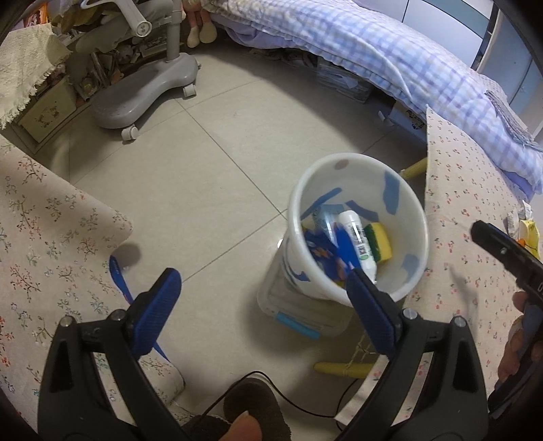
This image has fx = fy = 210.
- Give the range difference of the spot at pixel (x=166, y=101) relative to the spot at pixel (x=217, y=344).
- 0.365 m
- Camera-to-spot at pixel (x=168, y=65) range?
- 0.732 m
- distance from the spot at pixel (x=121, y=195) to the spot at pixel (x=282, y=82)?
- 0.822 m
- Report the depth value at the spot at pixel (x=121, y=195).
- 0.555 m
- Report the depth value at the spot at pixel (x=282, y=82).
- 0.833 m
